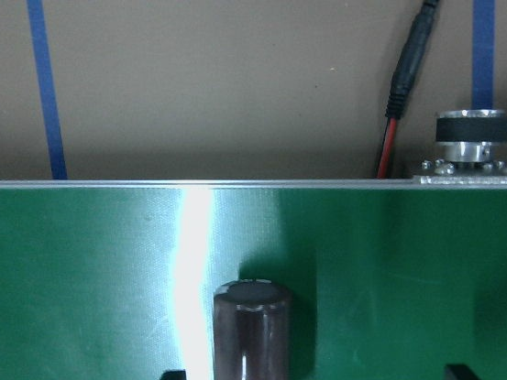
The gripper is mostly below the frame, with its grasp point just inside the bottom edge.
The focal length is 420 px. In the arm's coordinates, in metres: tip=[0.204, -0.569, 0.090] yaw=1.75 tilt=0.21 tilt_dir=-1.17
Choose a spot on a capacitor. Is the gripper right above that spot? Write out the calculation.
Capacitor: at (251, 309)
Where the gripper would land: (319, 349)
Error right in the image ≈ -0.022 m
Error up in the image ≈ 0.026 m
Image right, in the arm's axes = (cos(yaw), sin(yaw)) = (cos(1.75), sin(1.75)) = (-0.178, 0.984)
Image up, in the arm's axes = (-sin(yaw), cos(yaw)) = (-0.984, -0.178)
Move = error right × image right + error up × image up = -0.022 × (-0.178, 0.984) + 0.026 × (-0.984, -0.178) = (-0.022, -0.026) m
Target = tip + move = (0.204, -0.569) + (-0.022, -0.026) = (0.182, -0.595) m
Length of the move = √((-0.022)² + (-0.026)²) = 0.034 m
Lined up (within 0.02 m)? 0.034 ≥ 0.02, so no
